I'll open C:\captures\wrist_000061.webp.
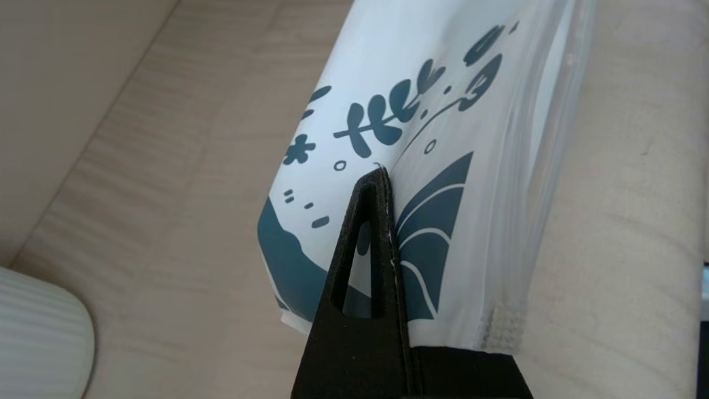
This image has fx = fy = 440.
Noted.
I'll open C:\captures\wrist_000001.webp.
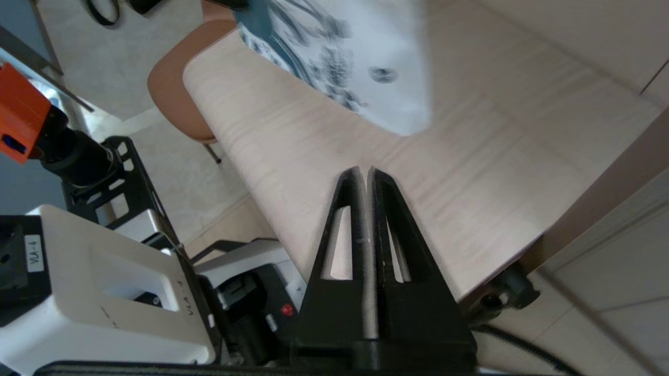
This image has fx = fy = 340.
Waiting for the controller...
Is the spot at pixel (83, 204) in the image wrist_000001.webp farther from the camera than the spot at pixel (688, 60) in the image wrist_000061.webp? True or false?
true
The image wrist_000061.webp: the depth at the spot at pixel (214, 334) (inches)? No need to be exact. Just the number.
9
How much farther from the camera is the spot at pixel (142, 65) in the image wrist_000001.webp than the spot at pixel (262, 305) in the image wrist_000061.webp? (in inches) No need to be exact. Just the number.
76
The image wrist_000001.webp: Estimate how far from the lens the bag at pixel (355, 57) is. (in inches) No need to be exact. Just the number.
8
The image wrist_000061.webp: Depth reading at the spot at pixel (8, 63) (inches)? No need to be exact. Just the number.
10
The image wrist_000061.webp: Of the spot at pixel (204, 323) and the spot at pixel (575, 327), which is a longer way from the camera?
spot at pixel (204, 323)
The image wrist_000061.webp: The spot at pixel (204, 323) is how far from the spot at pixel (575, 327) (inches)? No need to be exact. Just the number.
7
